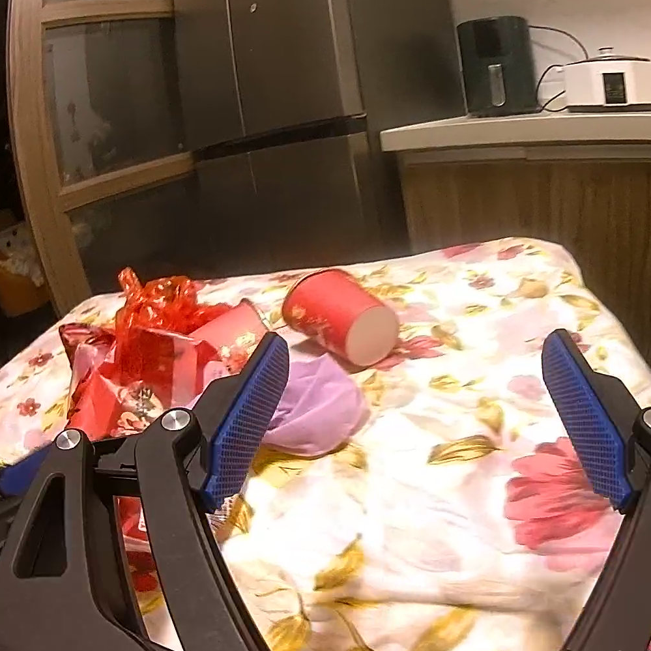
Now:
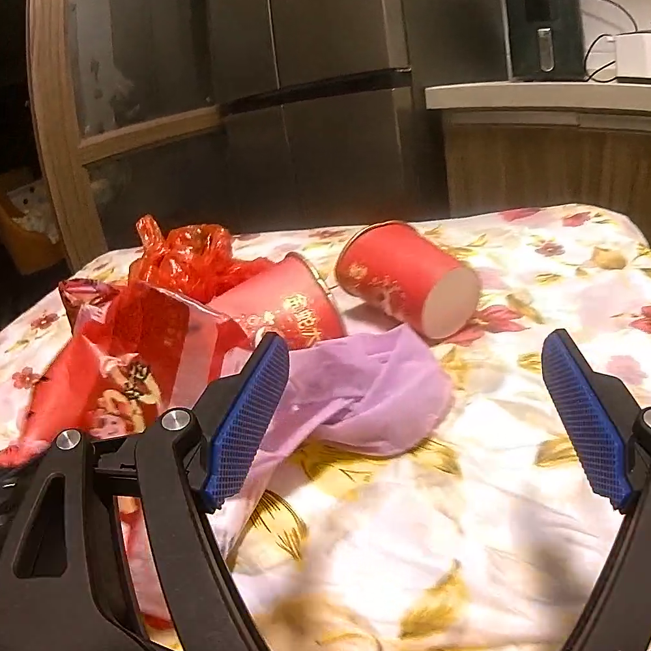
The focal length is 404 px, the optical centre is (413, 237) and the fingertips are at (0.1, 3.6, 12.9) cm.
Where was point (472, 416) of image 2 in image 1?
[382, 426]
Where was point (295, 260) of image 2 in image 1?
[247, 305]
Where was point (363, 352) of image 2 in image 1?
[296, 376]
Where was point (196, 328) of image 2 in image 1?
[180, 353]
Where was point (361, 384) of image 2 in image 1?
[291, 399]
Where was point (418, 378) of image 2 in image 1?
[335, 395]
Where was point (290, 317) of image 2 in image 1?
[241, 350]
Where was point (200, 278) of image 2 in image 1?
[172, 322]
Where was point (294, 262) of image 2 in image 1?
[246, 307]
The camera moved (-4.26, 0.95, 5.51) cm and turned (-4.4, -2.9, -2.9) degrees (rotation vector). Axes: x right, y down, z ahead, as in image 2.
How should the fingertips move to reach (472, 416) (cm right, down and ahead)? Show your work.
In image 1: (382, 426)
Lens distortion: too large to triangulate
Depth by eye ≈ 18.9 cm
Right of the camera ≈ 3.0 cm
Down from the camera ≈ 9.1 cm
From the fingertips = (right, down, depth) − fingertips = (3.0, 9.1, 18.9) − (0.1, 3.6, 12.9) = (2.9, 5.5, 6.0) cm
Is that point where the fingertips would close? no
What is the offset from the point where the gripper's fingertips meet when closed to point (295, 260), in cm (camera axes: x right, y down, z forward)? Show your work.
In image 1: (247, 305)
Lens distortion: too large to triangulate
Depth by eye ≈ 25.4 cm
Right of the camera ≈ -7.7 cm
Down from the camera ≈ 1.5 cm
From the fingertips = (right, down, depth) − fingertips = (-7.7, 1.5, 25.4) − (0.1, 3.6, 12.9) = (-7.8, -2.1, 12.5) cm
Is that point where the fingertips would close? no
